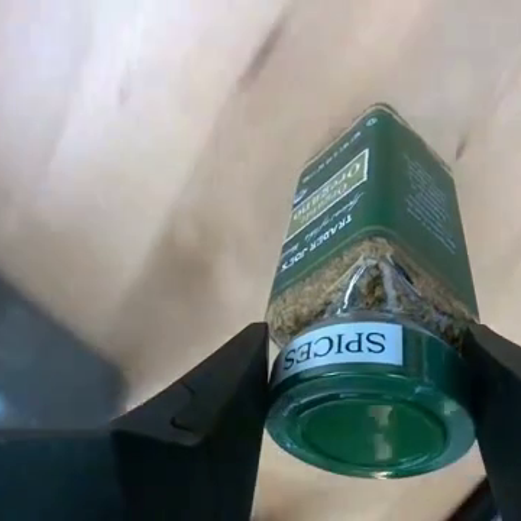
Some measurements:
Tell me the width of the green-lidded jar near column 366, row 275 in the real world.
5.1 cm
